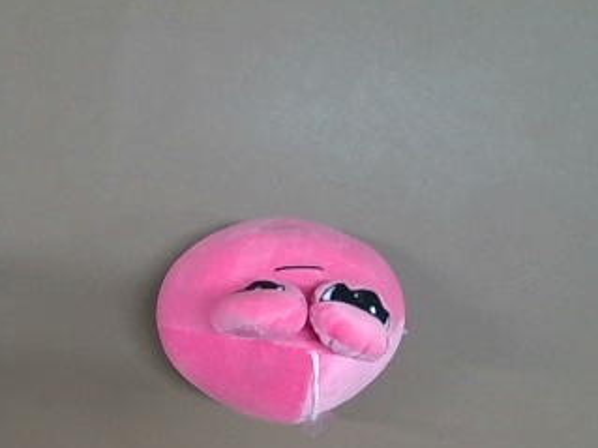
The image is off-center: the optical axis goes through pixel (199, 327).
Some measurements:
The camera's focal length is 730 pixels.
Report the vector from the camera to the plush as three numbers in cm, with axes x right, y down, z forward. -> (4.9, -1.0, 44.1)
